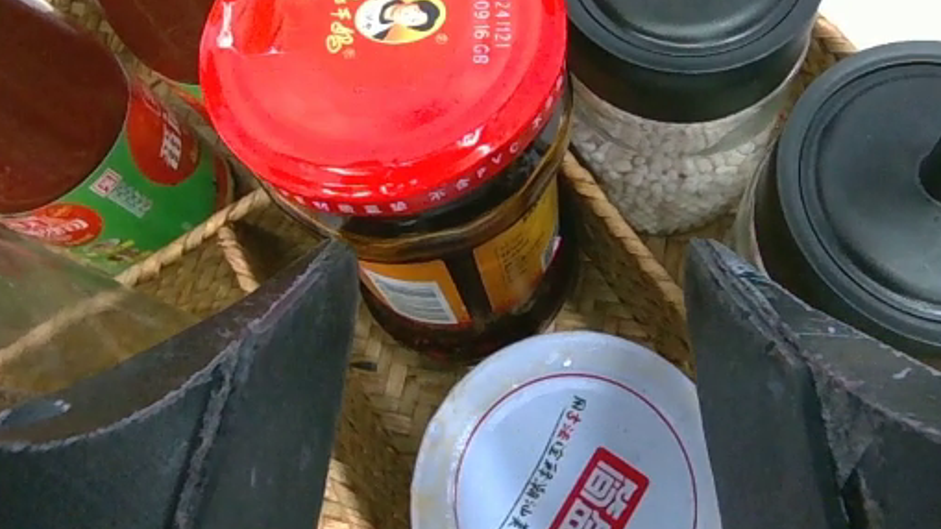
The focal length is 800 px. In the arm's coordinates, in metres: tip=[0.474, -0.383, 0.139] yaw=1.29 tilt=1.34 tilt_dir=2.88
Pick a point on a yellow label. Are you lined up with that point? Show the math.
Yellow label: pixel (513, 258)
Where the gripper would land if lowered straight down: (553, 380)
Error right in the picture: about -0.003 m
Error up in the picture: about 0.010 m
Picture right, in the arm's axes = (cos(yaw), sin(yaw)) = (cos(1.29), sin(1.29)) = (0.277, 0.961)
Picture up, in the arm's axes = (-sin(yaw), cos(yaw)) = (-0.961, 0.277)
Move = error right * picture right + error up * picture up = -0.003 * (0.277, 0.961) + 0.010 * (-0.961, 0.277) = (-0.010, 0.000) m
Target = tip + move = (0.474, -0.383) + (-0.010, 0.000) = (0.464, -0.383) m
Length of the move = sqrt((-0.010)^2 + 0.000^2) = 0.010 m
Lined up (within 0.02 m)? 0.010 < 0.02, so yes
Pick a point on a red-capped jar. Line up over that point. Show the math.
Red-capped jar: pixel (381, 47)
Where the gripper would land if lowered straight down: (553, 380)
Error right in the picture: about -0.020 m
Error up in the picture: about 0.030 m
Picture right, in the arm's axes = (cos(yaw), sin(yaw)) = (cos(1.29), sin(1.29)) = (0.277, 0.961)
Picture up, in the arm's axes = (-sin(yaw), cos(yaw)) = (-0.961, 0.277)
Move = error right * picture right + error up * picture up = -0.020 * (0.277, 0.961) + 0.030 * (-0.961, 0.277) = (-0.034, -0.011) m
Target = tip + move = (0.474, -0.383) + (-0.034, -0.011) = (0.440, -0.394) m
Length of the move = sqrt((-0.034)^2 + (-0.011)^2) = 0.036 m
Lined up before moving (within 0.02 m)? 0.036 >= 0.02, so no
